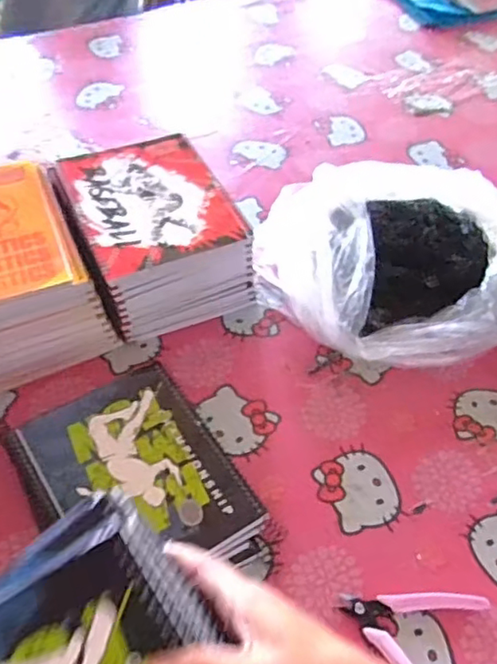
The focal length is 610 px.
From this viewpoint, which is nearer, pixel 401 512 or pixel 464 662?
pixel 464 662

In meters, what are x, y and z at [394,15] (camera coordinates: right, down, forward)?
(0.286, -0.611, 1.212)

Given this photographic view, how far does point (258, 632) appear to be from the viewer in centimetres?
28.4

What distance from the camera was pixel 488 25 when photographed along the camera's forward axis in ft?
3.958

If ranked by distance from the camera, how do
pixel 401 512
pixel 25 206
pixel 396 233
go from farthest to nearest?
1. pixel 396 233
2. pixel 25 206
3. pixel 401 512

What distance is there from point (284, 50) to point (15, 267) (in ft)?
2.366

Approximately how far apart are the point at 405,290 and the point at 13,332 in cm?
42.1

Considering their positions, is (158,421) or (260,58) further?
(260,58)

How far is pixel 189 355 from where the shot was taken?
667mm

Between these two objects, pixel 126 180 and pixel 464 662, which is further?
pixel 126 180

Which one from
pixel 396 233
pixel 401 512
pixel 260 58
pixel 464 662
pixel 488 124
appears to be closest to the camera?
pixel 464 662

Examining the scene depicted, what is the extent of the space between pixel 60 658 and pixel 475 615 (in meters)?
0.373

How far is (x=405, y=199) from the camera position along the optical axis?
0.752 meters

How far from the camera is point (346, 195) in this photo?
751 millimetres

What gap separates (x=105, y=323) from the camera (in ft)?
2.107

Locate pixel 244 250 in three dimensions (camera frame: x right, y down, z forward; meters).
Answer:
(-0.003, -0.085, 0.656)

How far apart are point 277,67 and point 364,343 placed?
0.633m

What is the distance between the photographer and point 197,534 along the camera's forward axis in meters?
0.504

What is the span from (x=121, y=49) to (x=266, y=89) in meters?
0.279

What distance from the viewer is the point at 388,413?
2.039 feet

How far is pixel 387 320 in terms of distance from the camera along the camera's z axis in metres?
0.691

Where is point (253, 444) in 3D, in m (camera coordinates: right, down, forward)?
(0.006, 0.113, 0.596)

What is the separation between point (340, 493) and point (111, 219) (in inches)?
14.01
